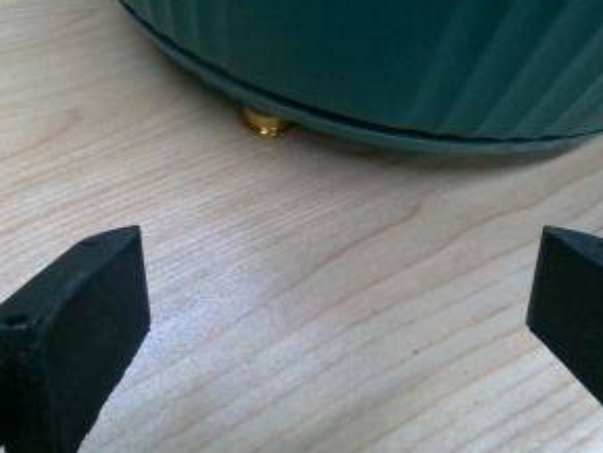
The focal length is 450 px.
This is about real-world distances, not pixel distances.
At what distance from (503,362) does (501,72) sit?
0.082 metres

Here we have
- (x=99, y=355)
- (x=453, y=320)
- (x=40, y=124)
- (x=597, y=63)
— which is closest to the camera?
(x=99, y=355)

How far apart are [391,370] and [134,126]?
0.406 feet

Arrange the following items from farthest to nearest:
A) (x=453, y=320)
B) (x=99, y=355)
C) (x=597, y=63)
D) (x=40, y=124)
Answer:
(x=40, y=124) > (x=453, y=320) > (x=597, y=63) > (x=99, y=355)

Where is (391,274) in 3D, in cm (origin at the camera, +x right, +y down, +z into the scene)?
(2.9, 1.5, 14.6)

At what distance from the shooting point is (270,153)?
16.8cm

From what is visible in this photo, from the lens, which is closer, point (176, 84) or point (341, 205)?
point (341, 205)

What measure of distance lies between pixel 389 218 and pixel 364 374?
0.055 meters

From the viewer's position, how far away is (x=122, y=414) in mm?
115

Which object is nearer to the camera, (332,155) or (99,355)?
(99,355)

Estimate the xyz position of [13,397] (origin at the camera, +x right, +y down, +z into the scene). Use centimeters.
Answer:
(-4.1, 2.4, 6.3)

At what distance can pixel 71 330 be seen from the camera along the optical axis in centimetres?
6.9

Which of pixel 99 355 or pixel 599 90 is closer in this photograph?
pixel 99 355

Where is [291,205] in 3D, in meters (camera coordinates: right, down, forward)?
(-0.004, -0.007, 0.156)

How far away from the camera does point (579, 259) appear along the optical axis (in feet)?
0.275

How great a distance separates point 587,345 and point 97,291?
0.088 m

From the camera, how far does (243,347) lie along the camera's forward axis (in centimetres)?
12.8

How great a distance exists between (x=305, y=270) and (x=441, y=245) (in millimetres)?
48

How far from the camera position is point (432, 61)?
112 mm

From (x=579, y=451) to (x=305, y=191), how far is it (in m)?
0.110

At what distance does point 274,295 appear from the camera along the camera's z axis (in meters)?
0.138

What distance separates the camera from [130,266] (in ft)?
0.290

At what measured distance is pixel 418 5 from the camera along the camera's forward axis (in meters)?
0.101
